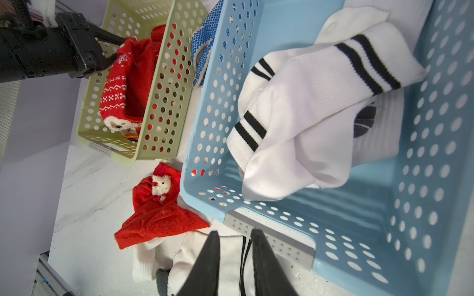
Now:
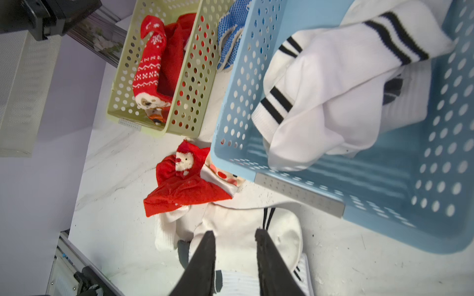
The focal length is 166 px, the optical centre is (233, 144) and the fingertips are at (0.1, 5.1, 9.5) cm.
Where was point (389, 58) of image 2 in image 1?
[361, 87]
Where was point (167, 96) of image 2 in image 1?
[137, 118]
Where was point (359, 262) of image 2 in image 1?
out of view
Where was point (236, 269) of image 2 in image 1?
out of view
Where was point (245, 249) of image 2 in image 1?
[223, 281]
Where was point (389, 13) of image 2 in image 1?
[361, 36]
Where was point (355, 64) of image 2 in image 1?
[327, 93]
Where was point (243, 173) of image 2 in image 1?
[212, 212]
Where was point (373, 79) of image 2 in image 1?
[344, 109]
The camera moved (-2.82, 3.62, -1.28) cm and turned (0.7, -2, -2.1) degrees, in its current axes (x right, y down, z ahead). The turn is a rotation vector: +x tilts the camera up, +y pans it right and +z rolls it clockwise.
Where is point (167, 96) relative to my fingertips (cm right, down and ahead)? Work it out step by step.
Same point in image 1: (137, 118)
Lens distortion: small, but non-square pixels can throw off triangulation
Estimated depth ≈ 29.4 cm
Right of the camera ≈ -11.8 cm
Down from the camera ≈ -7.9 cm
From the fingertips = (right, down, depth) - fingertips = (-11.8, -7.9, 29.4) - (0.1, 5.1, 9.5) = (-11.9, -13.0, 19.9) cm
Between the fingers? no
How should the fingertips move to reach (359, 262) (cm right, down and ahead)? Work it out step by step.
Same point in image 1: out of view, so can't triangulate
Estimated depth ≈ 18.7 cm
Right of the camera ≈ 14.1 cm
Down from the camera ≈ 12.4 cm
From the fingertips = (right, down, depth) - fingertips = (14.1, 12.4, 18.7) - (0.1, 5.1, 9.5) = (14.0, 7.3, 9.2) cm
Between the fingers? no
